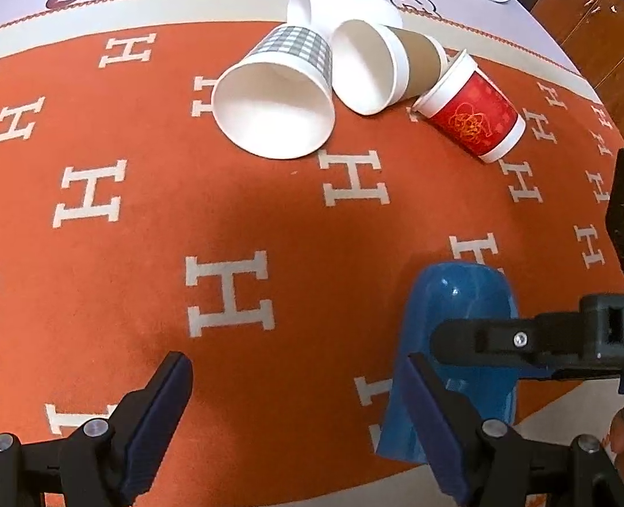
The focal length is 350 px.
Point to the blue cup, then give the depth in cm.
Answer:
(460,293), 17.4 cm

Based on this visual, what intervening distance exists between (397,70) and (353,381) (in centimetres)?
20.4

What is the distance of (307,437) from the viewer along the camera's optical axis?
0.570 feet

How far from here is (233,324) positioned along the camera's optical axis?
187 mm

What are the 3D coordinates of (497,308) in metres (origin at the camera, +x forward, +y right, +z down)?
(0.171, 0.101, 0.029)

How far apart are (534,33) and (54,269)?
0.824m

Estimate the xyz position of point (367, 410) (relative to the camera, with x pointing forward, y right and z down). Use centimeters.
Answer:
(18.6, 3.2, 8.9)

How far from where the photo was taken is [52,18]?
24.6cm

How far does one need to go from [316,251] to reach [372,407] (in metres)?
0.099

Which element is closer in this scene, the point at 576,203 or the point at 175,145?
the point at 175,145

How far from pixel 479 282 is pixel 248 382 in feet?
0.440

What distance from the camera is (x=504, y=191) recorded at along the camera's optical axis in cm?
27.9

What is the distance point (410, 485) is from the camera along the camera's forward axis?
0.570 ft

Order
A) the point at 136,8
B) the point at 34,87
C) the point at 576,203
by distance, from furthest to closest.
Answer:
the point at 576,203 → the point at 136,8 → the point at 34,87

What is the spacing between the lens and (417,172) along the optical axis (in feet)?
0.851

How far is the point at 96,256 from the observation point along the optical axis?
181mm

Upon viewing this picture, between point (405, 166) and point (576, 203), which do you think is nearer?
point (405, 166)

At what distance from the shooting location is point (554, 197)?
0.985 ft
